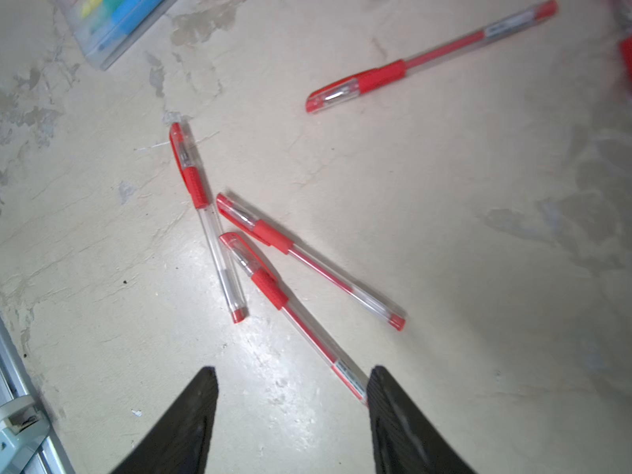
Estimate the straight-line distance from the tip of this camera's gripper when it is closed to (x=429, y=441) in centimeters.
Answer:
4.5

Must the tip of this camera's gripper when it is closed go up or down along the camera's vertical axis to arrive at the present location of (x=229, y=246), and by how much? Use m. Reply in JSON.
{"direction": "up", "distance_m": 0.044}

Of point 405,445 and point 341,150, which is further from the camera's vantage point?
point 341,150

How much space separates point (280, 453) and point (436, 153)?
0.216 m

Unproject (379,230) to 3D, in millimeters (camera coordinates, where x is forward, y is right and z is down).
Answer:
(181, 41, -4)

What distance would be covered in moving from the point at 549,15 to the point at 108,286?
14.03 inches

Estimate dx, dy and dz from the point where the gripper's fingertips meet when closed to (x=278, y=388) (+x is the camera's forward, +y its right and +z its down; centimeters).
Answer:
(9.2, -1.9, 5.0)

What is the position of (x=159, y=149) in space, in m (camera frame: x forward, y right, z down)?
(0.208, -0.129, -0.068)

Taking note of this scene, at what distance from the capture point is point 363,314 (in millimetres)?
181

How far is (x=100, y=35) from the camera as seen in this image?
20.3 cm

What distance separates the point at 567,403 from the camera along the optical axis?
0.164 m

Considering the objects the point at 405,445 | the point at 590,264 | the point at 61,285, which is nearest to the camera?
the point at 405,445

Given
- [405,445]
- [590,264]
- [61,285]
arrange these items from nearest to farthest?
[405,445] < [590,264] < [61,285]

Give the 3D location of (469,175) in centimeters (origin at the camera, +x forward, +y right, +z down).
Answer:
(17.5, 9.4, -3.6)

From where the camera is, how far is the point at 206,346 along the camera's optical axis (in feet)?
0.644

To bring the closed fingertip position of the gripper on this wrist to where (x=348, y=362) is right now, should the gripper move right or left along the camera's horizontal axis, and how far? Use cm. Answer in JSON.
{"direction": "right", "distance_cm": 2.9}

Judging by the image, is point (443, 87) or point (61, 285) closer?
point (443, 87)

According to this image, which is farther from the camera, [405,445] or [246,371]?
[246,371]

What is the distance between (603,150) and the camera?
6.52 inches

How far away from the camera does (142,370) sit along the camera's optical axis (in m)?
0.204

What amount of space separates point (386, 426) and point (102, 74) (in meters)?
0.314

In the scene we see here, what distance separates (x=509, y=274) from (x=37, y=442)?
38.5 cm

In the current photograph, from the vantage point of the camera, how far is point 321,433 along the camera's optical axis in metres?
0.182

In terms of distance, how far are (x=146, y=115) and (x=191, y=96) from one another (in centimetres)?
4.4

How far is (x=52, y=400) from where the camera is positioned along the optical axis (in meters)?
0.215

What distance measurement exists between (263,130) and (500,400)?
0.728ft

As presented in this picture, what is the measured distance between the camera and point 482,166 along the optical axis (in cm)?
17.4
